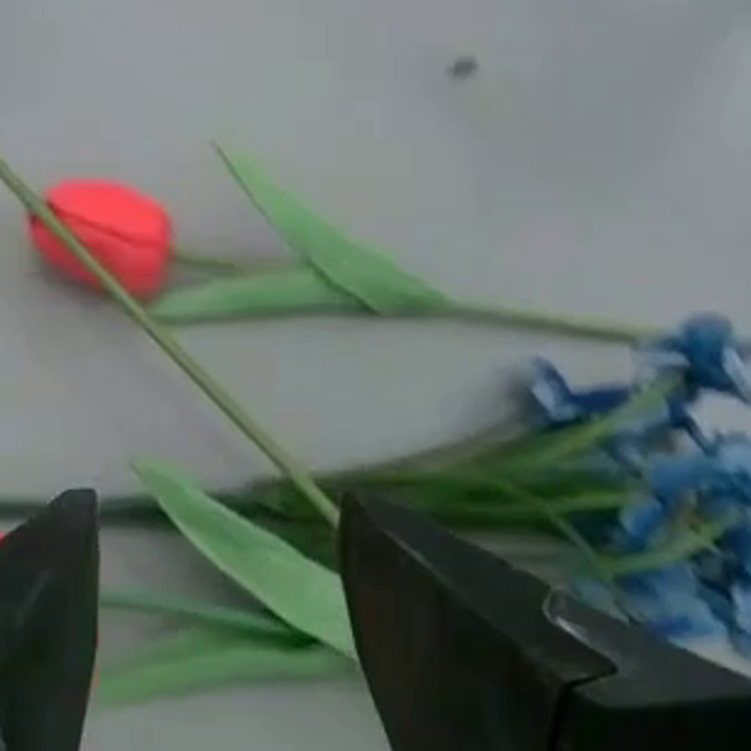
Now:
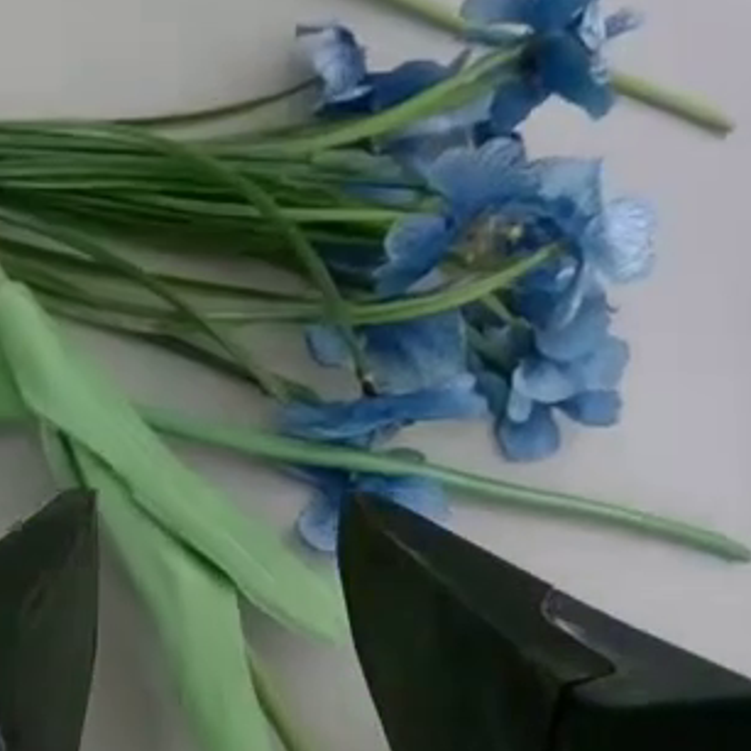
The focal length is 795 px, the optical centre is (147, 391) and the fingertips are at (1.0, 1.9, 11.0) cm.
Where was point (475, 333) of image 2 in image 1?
[696, 566]
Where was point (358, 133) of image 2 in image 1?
[579, 441]
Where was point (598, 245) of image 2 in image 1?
out of view
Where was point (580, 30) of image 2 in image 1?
[721, 361]
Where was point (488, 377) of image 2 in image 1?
[716, 600]
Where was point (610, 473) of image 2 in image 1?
out of view
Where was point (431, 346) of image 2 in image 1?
[667, 580]
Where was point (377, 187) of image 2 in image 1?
[601, 473]
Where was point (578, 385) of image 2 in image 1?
out of view
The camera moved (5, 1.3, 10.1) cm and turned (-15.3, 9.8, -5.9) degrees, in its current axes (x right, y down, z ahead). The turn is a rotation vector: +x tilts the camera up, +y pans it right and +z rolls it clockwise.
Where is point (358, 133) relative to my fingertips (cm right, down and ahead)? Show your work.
Match in image 1: (579, 441)
Lens distortion: small
With the camera's turn undone = (579, 441) rotated by (15.3, -9.8, 5.9) degrees = (424, 266)
Shift in y = 266 - 133 = 133 px
Pixels from centre = 266 - 391 = -125 px
Depth = (focal length × move down - pixels from centre × move ahead) / shift = (795 × 1.3 - (-125) × 10.1) / 133 = (1033.5 - (-1262.5)) / 133 = 2296 / 133 = 17.3 cm
Right of the camera = (x - centre x) × depth / focal length = (358 - 147) × 17.3 / 795 = 4.6 cm
Down from the camera = (y - centre y) × depth / focal length = (133 - 391) × 17.3 / 795 = -5.6 cm
From the fingertips = (right, down, depth) - fingertips = (4.6, -5.6, 17.3) - (1.0, 1.9, 11.0) = (3.6, -7.5, 6.3) cm
Between the fingers? no
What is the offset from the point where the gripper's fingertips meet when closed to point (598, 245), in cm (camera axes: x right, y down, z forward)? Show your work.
Match in image 1: out of view, so can't triangulate
Depth by eye ≈ 15.0 cm
Right of the camera = (x - centre x) × depth / focal length = (598 - 147) × 15.0 / 795 = 8.5 cm
Down from the camera = (y - centre y) × depth / focal length = (245 - 391) × 15.0 / 795 = -2.8 cm
From the fingertips = (right, down, depth) - fingertips = (8.5, -2.8, 15.0) - (1.0, 1.9, 11.0) = (7.5, -4.7, 4.0) cm
Between the fingers? no
